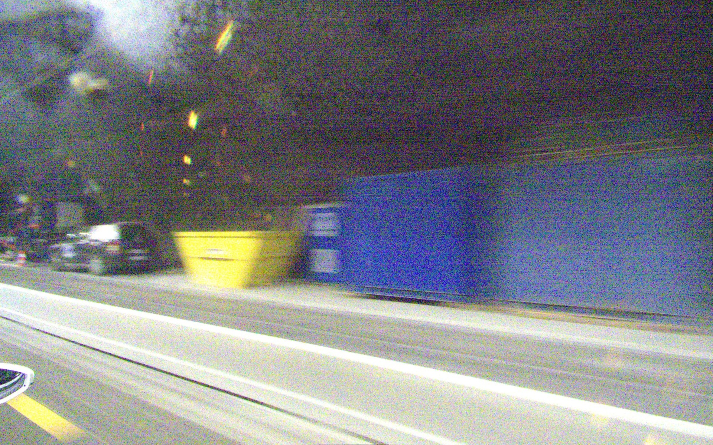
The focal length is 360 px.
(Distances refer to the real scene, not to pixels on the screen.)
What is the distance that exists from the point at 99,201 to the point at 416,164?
19.2m

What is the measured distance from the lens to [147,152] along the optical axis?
15914 millimetres

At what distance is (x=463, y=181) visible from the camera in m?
7.12

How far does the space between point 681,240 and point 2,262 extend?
1034 inches

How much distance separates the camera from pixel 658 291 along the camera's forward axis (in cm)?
555

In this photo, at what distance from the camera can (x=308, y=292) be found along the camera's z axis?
9.39 m

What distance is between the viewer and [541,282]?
21.0ft

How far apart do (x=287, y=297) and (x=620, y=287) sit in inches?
253

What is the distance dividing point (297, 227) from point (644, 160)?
9.67m

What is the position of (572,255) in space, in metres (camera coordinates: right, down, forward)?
(3.65, 0.43, 6.17)

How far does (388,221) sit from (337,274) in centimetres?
311

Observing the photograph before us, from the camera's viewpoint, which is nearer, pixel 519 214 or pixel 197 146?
pixel 519 214

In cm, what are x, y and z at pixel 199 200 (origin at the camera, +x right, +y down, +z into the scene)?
(-691, -122, 1597)

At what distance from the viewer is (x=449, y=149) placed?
9.73 meters

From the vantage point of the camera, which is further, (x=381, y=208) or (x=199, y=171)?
(x=199, y=171)

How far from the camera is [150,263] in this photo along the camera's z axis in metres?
14.3

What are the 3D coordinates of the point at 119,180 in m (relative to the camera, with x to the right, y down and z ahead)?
(-11.97, -2.36, 18.41)

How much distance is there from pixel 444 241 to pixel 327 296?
10.2 feet

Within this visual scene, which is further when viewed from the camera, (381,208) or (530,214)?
(381,208)

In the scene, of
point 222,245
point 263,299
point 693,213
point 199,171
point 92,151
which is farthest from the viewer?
point 92,151

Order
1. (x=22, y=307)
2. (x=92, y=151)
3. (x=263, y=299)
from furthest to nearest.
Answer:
(x=92, y=151)
(x=263, y=299)
(x=22, y=307)

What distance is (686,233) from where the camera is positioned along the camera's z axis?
17.7 ft

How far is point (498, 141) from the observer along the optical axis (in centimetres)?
902
